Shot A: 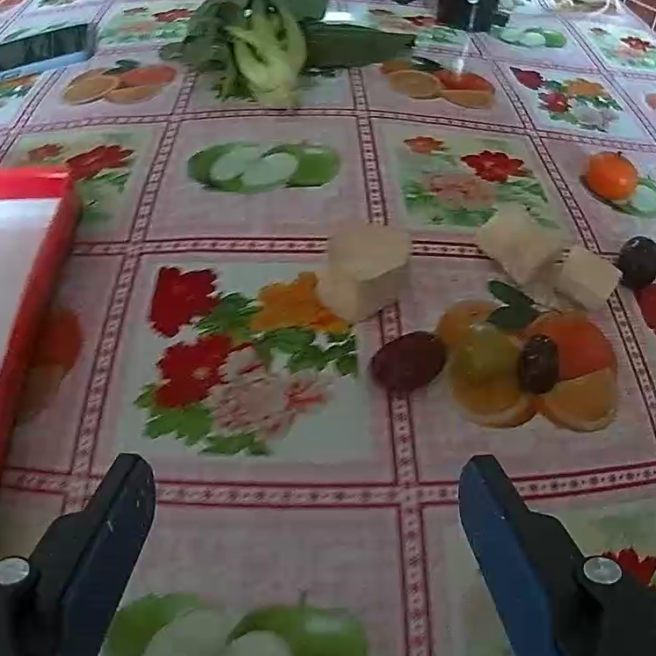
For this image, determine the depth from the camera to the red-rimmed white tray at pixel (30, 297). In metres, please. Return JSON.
{"result_m": 0.199}

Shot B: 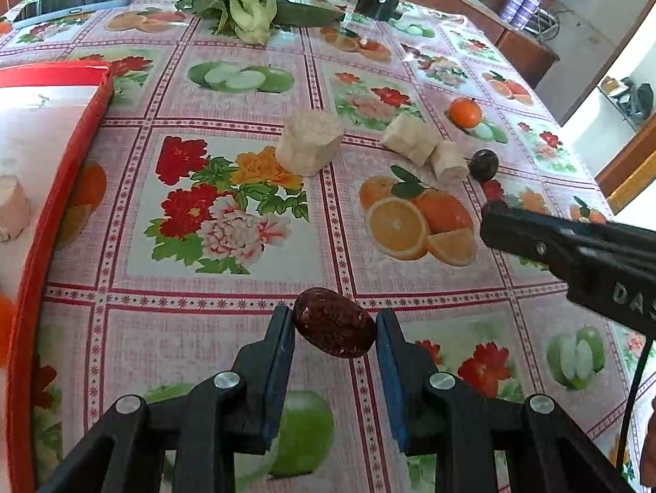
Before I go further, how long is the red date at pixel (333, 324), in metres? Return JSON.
{"result_m": 0.032}

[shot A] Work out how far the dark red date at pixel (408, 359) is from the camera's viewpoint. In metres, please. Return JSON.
{"result_m": 0.202}

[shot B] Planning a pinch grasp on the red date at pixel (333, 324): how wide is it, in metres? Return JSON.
{"result_m": 0.021}

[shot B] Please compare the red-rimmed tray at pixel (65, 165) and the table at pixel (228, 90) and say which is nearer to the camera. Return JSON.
{"result": "red-rimmed tray"}

